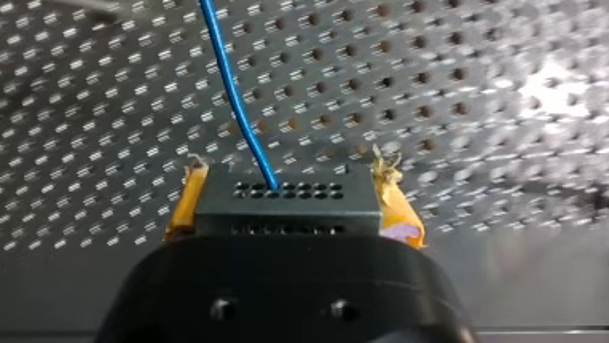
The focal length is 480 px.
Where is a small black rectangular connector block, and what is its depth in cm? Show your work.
Pixel: (324, 203)
Endpoints: (200, 200), (377, 200)
Span in pixels = 377 − 200 = 177 px
True span ≈ 4.1 cm
Distance from the camera = focal length × true span / span in pixels = 480 × 4.1 / 177 = 11.1 cm
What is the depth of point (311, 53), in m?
0.302
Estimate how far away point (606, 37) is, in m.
0.273
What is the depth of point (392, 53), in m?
0.292
